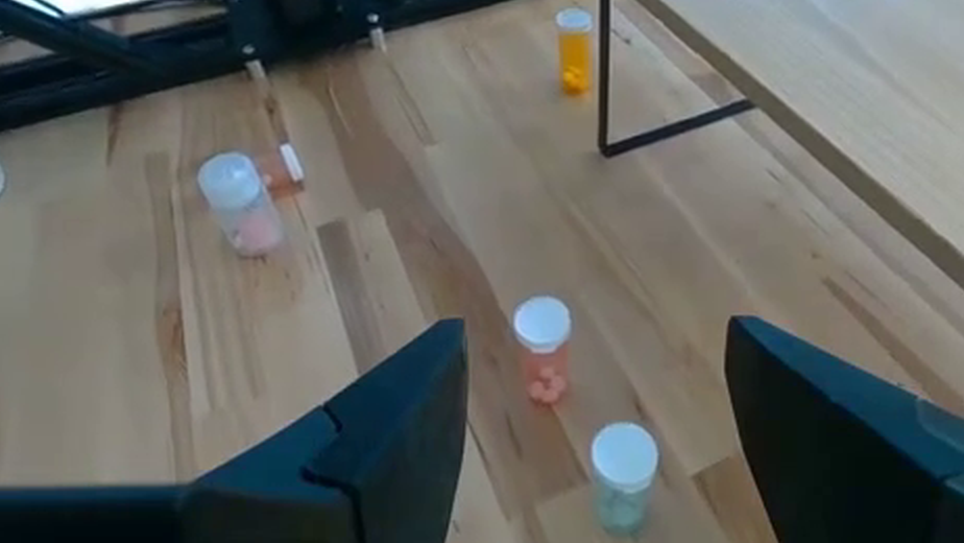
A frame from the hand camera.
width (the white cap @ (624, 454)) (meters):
0.026
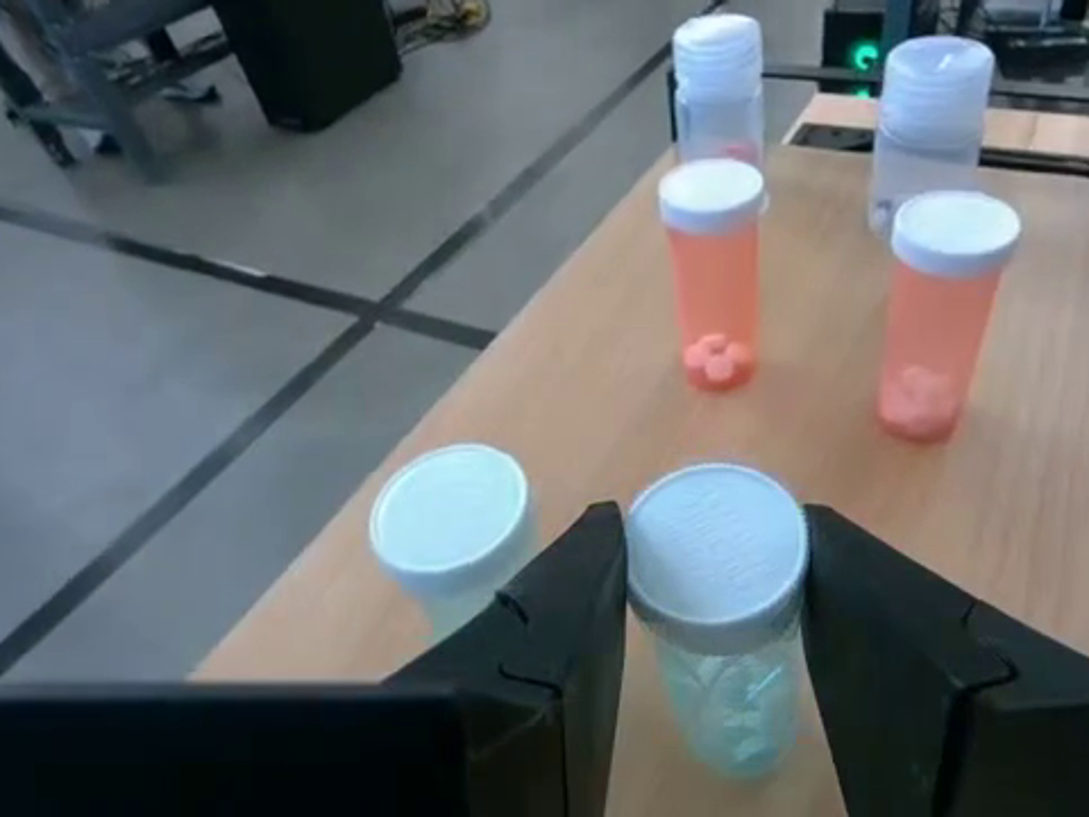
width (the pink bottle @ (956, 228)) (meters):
0.022
